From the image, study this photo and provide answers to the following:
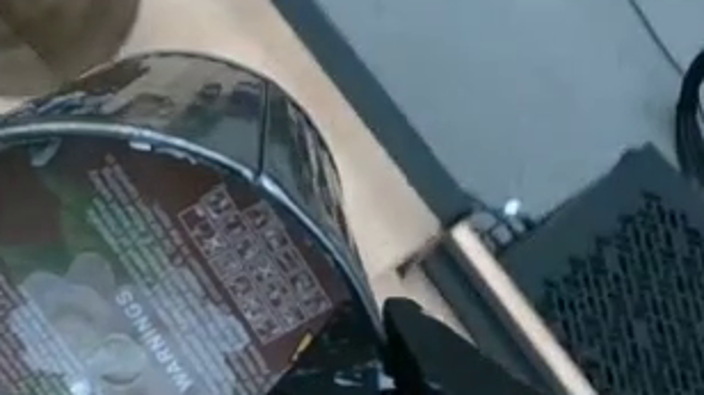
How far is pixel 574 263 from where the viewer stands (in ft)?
2.191

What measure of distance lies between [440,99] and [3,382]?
1.197m

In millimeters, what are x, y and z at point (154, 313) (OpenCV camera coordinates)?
(-35, 20, 127)

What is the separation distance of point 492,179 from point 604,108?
0.229m

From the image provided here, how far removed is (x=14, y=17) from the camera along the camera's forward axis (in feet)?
0.662

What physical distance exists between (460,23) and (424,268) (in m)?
1.006

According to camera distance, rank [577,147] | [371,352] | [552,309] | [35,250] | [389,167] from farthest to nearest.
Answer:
[577,147], [552,309], [389,167], [35,250], [371,352]

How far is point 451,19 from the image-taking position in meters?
1.318

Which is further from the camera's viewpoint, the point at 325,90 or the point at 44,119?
the point at 325,90

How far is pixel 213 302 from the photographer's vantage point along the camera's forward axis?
0.127 metres

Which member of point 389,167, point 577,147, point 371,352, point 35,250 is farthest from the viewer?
point 577,147

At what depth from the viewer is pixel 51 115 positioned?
3.96 inches

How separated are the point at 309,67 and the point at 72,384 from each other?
0.503 ft

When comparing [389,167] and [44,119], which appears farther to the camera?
[389,167]

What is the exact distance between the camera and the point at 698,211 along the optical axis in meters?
0.678

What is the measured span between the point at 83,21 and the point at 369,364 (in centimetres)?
18.3

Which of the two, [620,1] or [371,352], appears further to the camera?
[620,1]

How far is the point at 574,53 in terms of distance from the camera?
1305mm

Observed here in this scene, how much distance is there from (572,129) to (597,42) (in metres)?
0.165

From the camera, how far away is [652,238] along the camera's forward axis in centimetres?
67.2

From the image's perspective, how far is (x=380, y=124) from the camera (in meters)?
0.220

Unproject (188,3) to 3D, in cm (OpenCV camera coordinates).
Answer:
(-5.8, -6.9, 25.9)

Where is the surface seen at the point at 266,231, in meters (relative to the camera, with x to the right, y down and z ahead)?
(-0.015, 0.006, 0.123)
